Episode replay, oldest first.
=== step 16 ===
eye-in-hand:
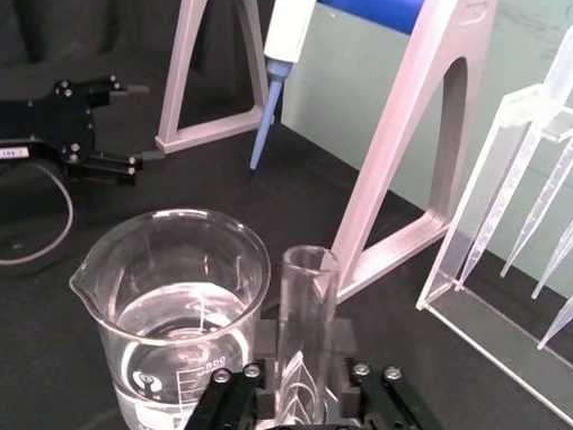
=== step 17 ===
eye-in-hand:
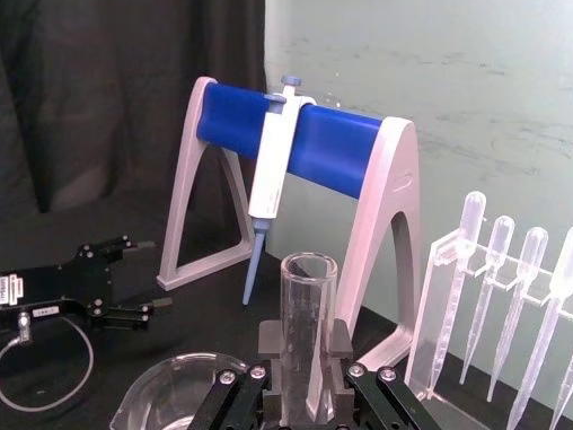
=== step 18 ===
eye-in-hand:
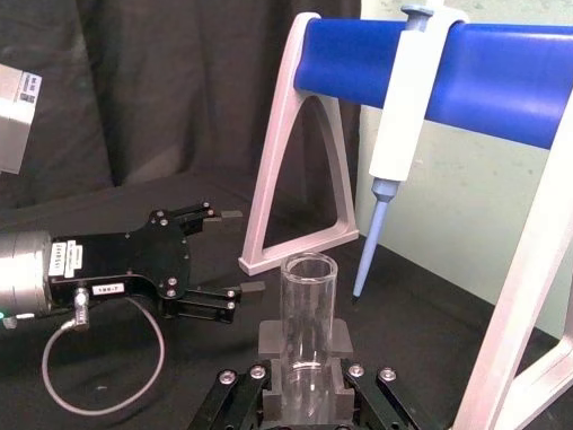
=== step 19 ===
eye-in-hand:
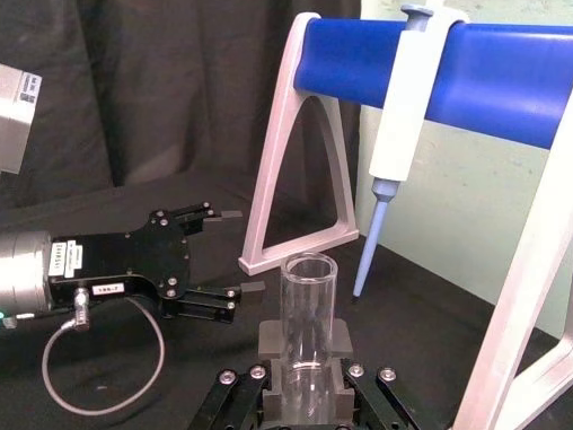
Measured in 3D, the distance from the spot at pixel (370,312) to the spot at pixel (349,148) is 0.497 m.
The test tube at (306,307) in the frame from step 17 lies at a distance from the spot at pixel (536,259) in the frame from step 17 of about 0.243 m.
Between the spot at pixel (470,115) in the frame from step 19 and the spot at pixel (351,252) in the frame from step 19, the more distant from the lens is the spot at pixel (351,252) in the frame from step 19.
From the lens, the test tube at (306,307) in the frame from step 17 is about 0.142 m away.
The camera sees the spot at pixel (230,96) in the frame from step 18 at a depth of 0.769 m.
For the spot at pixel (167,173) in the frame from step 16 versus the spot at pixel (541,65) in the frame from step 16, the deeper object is the spot at pixel (541,65) in the frame from step 16.
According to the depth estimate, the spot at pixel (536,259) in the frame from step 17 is 0.317 m from the camera.
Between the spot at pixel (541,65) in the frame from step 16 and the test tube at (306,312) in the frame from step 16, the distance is 0.627 m.
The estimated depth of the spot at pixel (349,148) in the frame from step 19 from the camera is 0.898 m.
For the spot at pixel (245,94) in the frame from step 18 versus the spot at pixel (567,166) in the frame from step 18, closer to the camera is the spot at pixel (567,166) in the frame from step 18.
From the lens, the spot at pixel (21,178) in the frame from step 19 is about 0.639 m away.
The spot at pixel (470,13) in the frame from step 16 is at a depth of 0.270 m.
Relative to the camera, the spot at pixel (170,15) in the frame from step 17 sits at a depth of 0.791 m.
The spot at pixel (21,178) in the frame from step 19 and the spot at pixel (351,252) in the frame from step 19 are 0.490 m apart.
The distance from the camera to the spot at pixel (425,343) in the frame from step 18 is 0.422 m.
